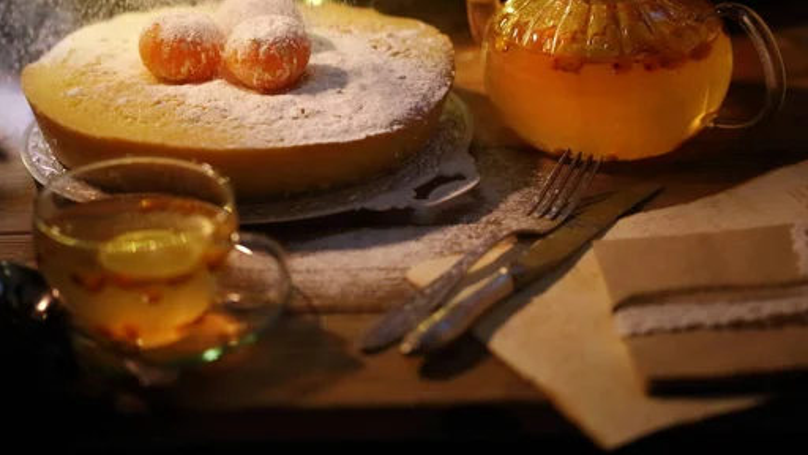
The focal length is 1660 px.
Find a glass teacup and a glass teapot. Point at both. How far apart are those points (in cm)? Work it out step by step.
Glass teacup: at (157, 261), depth: about 71.7 cm
Glass teapot: at (611, 46), depth: about 87.1 cm
Offset in the image plane: about 24.4 cm
Depth offset = 87.1 - 71.7 = 15.4 cm
Distance = sqrt(offset in the image plane^2 + depth offset^2) = sqrt(24.4^2 + 15.4^2) = 28.9 cm
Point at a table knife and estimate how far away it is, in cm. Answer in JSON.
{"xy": [524, 269], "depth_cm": 78.2}
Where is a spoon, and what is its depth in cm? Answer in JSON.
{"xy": [48, 304], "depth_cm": 75.8}
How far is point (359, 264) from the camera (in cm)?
81.9
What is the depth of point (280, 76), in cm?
89.5
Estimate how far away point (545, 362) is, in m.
0.73
